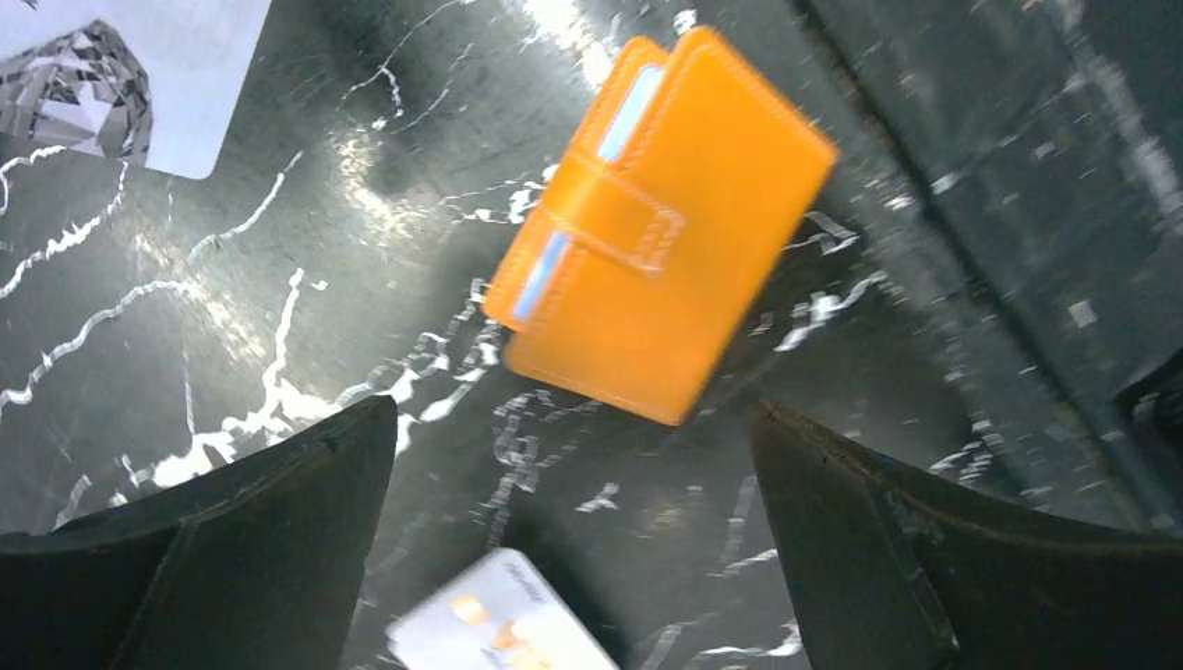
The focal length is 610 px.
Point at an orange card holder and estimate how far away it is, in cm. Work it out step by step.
Location: (684, 187)
Opposite edges: (567, 388), (750, 68)
Size in the image = √((750 - 567)² + (388 - 68)²) = 369 px
Physical size ≈ 10.3 cm
Depth = focal length · physical size / size in the image = 610 · 10.3 / 369 = 17.0 cm
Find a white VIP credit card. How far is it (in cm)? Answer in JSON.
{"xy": [494, 621], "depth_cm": 21.2}
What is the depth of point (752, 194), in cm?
18.1
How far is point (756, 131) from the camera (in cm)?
17.2
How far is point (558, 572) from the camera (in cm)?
23.2
